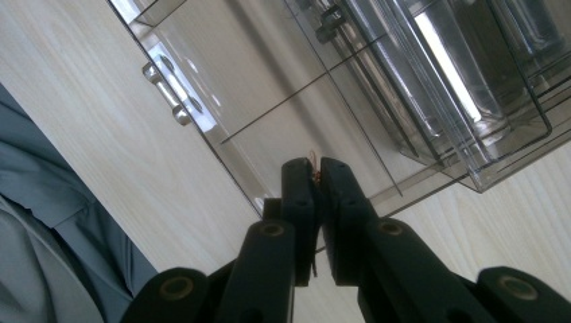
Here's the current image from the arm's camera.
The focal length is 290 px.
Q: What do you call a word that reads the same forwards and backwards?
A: A palindrome
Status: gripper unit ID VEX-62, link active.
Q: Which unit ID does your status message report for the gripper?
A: VEX-62
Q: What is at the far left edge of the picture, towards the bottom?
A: Grey-blue fabric, perhaps clothing
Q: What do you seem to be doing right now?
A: I seem to be holding a small, thin copper-coloured item over a clear plastic drawer unit.
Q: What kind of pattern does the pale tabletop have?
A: Light wood grain
Q: Of the drawer handle @ (167,94) and the spot @ (222,74), which is a longer way from the camera?
A: the spot @ (222,74)
